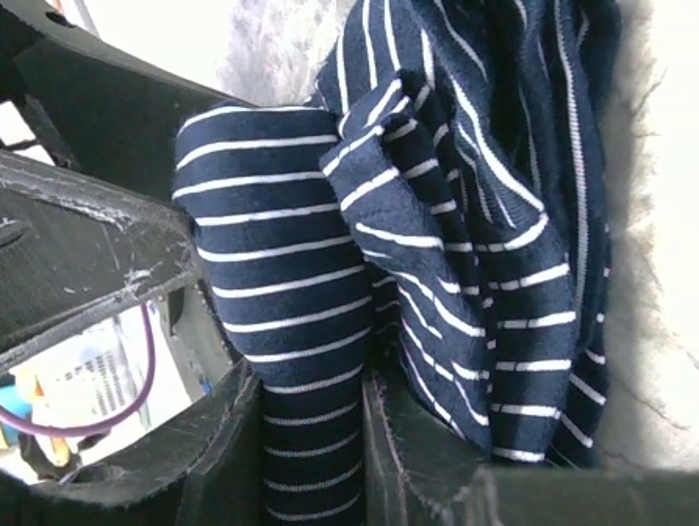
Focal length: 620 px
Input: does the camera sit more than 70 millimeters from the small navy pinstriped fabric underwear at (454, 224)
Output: Yes.
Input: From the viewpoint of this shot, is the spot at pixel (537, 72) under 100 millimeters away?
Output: Yes.
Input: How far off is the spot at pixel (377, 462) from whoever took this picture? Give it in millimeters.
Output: 81
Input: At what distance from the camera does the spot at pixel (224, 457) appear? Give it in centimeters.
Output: 8.1
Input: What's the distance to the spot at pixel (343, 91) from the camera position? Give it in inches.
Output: 4.4
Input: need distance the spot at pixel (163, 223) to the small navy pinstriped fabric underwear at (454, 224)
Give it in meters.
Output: 0.054
